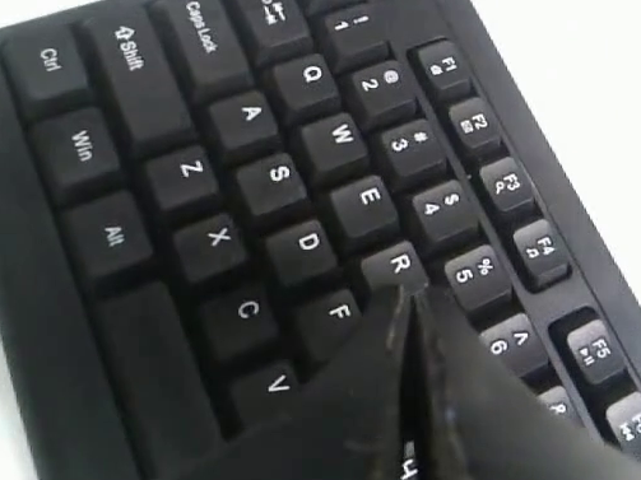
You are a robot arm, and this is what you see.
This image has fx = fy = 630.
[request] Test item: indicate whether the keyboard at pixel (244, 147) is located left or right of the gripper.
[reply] Left!
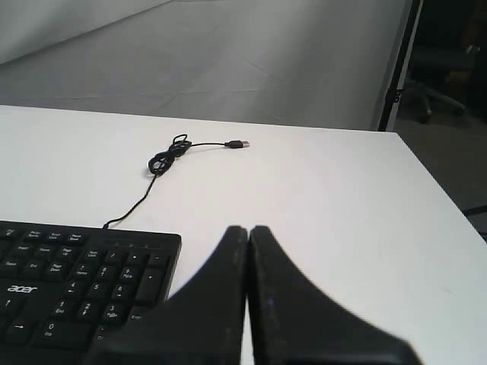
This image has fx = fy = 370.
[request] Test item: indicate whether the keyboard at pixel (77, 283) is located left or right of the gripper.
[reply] Left!
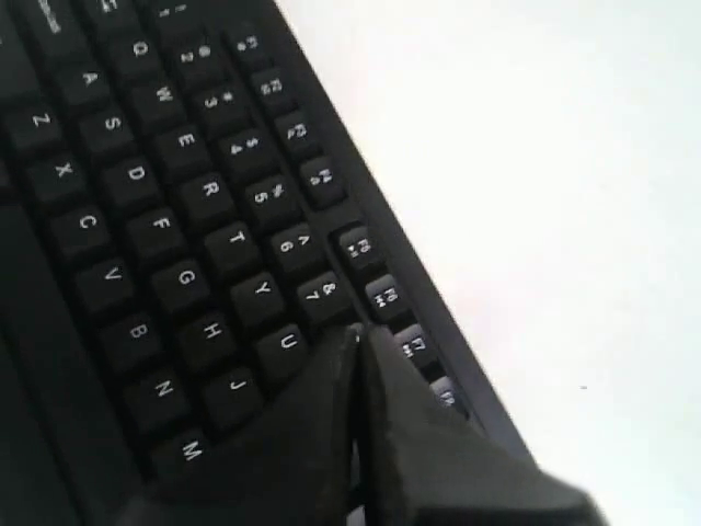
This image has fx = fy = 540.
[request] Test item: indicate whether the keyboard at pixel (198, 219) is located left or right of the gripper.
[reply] Left!
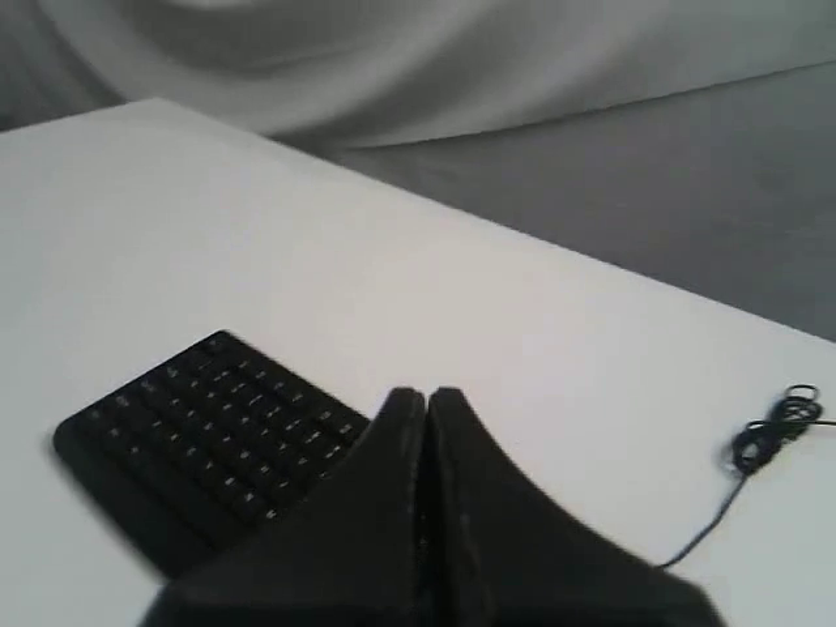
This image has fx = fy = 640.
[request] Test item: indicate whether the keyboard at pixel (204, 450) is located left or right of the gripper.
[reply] Left!
